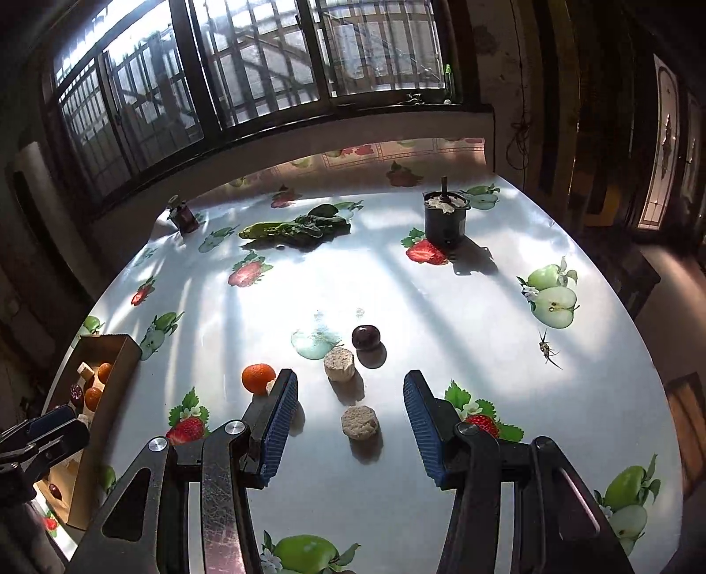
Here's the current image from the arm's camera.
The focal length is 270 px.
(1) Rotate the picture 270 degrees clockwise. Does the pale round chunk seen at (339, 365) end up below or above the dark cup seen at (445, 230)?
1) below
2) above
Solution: 1
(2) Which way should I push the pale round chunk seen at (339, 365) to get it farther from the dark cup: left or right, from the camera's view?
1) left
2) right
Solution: 1
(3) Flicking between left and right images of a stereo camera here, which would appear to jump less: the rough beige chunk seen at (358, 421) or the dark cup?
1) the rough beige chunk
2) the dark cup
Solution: 2
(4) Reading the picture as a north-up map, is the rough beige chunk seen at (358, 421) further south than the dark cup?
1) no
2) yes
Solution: 2
